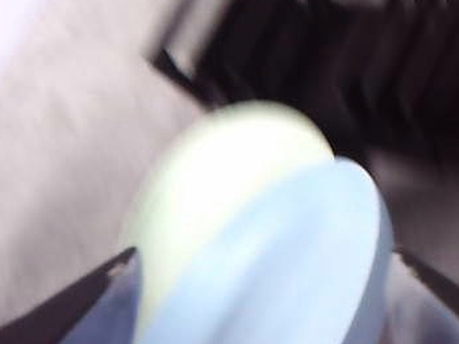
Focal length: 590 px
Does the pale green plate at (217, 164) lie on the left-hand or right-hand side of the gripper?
Left for the pale green plate at (217, 164).
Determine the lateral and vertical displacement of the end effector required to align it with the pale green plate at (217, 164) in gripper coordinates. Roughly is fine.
Go 4 centimeters left and 10 centimeters down.
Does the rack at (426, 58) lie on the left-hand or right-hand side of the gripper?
Right for the rack at (426, 58).
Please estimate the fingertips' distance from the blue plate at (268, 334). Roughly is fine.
20 centimeters, roughly.
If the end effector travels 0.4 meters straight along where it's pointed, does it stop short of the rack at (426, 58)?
No
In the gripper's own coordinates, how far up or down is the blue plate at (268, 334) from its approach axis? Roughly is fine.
Move 13 centimeters down.
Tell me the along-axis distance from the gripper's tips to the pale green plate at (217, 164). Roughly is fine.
Roughly 31 centimeters.
